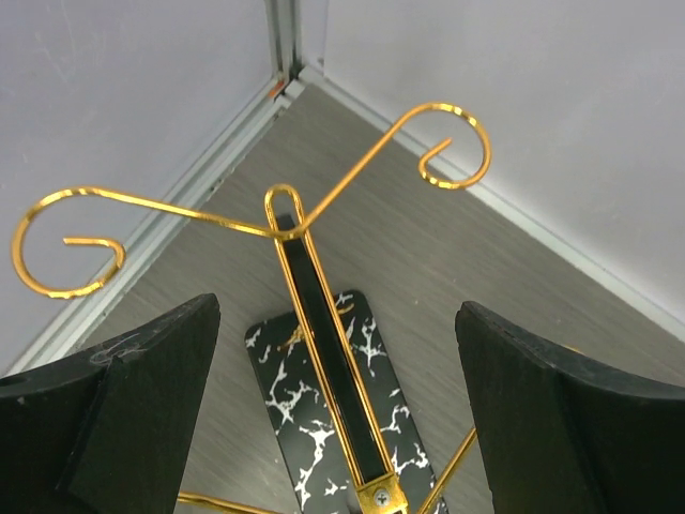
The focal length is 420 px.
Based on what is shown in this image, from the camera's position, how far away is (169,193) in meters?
0.524

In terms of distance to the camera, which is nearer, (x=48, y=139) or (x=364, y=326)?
(x=48, y=139)

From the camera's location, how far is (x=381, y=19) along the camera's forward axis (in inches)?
16.57

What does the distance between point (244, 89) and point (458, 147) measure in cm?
28.5

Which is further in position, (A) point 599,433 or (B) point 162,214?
(B) point 162,214

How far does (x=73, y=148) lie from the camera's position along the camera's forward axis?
365 mm

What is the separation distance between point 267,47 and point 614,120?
0.397 metres

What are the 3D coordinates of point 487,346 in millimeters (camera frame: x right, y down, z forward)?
(41, 25, 118)

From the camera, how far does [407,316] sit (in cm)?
48.6

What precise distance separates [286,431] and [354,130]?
0.365 metres

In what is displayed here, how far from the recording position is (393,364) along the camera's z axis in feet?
1.549

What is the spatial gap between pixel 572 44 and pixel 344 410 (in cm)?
32.3

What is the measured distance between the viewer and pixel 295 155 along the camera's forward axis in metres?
0.521

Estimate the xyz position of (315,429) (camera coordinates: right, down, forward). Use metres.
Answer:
(-0.029, 0.178, 0.435)

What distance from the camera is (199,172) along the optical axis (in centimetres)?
53.1

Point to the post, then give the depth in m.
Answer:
(322, 343), 0.202 m

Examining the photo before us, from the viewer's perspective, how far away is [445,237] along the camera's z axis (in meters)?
0.511

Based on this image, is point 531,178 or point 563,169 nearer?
point 563,169
